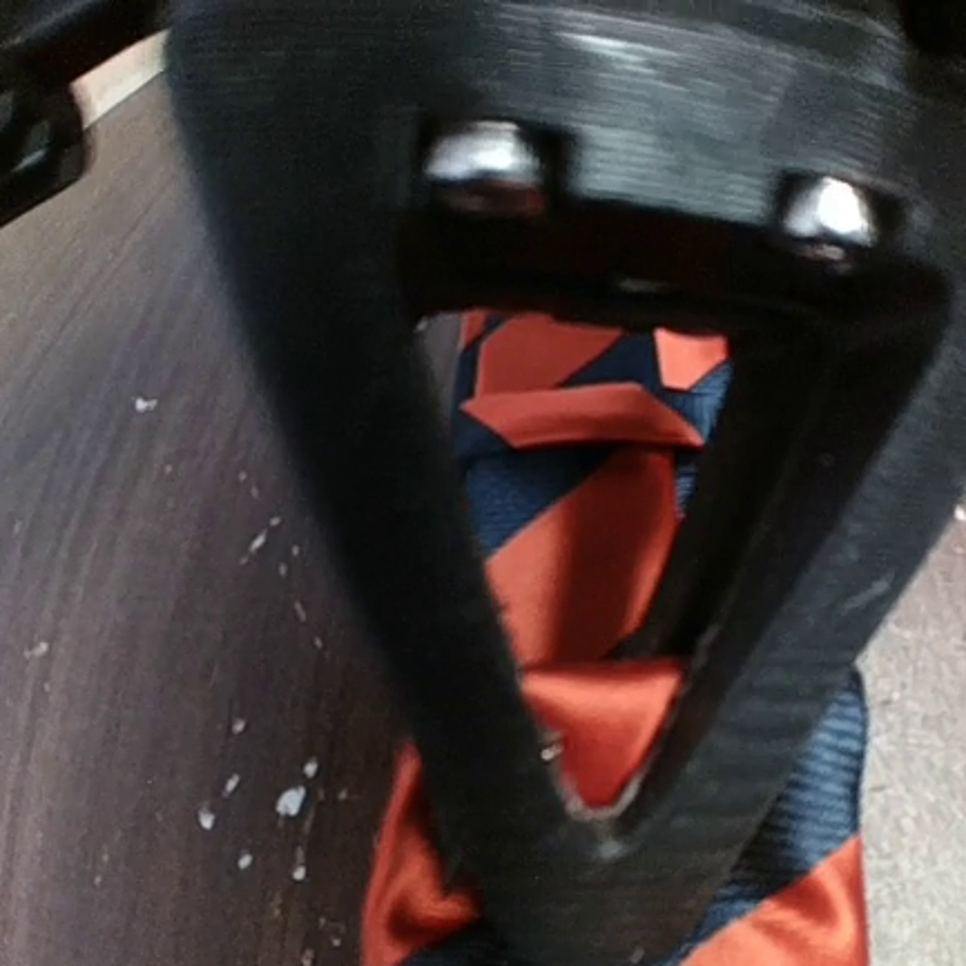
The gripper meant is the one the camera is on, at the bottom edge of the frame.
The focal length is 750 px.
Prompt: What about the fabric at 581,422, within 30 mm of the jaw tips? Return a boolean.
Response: false

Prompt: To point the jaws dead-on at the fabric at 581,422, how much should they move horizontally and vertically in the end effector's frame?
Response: left 4 mm; up 57 mm

